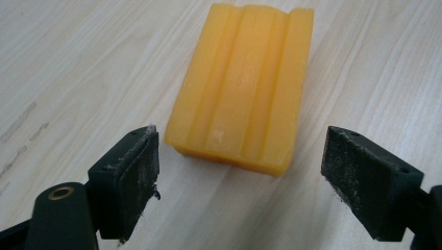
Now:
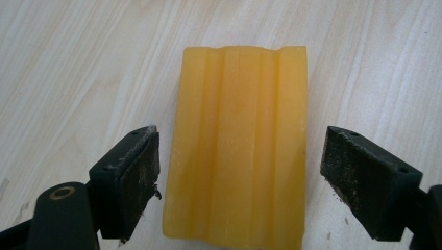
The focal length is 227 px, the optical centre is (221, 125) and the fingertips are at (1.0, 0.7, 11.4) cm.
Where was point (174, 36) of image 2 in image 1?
[204, 9]
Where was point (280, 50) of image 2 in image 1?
[291, 12]
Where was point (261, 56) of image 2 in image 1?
[274, 18]
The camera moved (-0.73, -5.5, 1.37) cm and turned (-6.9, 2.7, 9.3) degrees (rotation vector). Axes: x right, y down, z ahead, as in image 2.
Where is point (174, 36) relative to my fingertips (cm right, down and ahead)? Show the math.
Same point in image 1: (204, 9)
Lens distortion: small
Without the rotation = (204, 9) rotated by (6.9, -2.7, -9.3) degrees = (169, -23)
Disparity in y = -23 - 36 = -59 px
Pixels from centre = -23 - 125 = -148 px
Depth = (focal length · move down - pixels from centre · move ahead) / disparity = (227 · (-5.5) - (-148) · 1.37) / (-59) = (-1248.5 - (-202.76)) / (-59) = -1045.74 / (-59) = 17.7 cm
Right of the camera = (x - centre x) · depth / focal length = (174 - 221) · 17.7 / 227 = -3.7 cm
Down from the camera = (y - centre y) · depth / focal length = (36 - 125) · 17.7 / 227 = -6.9 cm
From the fingertips = (right, down, depth) - fingertips = (-3.7, -6.9, 17.7) - (1.0, 0.7, 11.4) = (-4.7, -7.6, 6.3) cm
If I closed now, would that point be between the fingertips? no
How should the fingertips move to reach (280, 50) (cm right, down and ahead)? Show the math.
Same point in image 1: (291, 12)
Lens distortion: small
Without the rotation = (291, 12) rotated by (6.9, -2.7, -9.3) degrees = (262, -33)
Disparity in y = -33 - 50 = -83 px
Pixels from centre = -33 - 125 = -158 px
Depth = (focal length · move down - pixels from centre · move ahead) / disparity = (227 · (-5.5) - (-158) · 1.37) / (-83) = (-1248.5 - (-216.46)) / (-83) = -1032.04 / (-83) = 12.4 cm
Right of the camera = (x - centre x) · depth / focal length = (280 - 221) · 12.4 / 227 = 3.2 cm
Down from the camera = (y - centre y) · depth / focal length = (50 - 125) · 12.4 / 227 = -4.1 cm
From the fingertips = (right, down, depth) - fingertips = (3.2, -4.1, 12.4) - (1.0, 0.7, 11.4) = (2.2, -4.8, 1.0) cm
If I closed now, would that point be between the fingertips? no
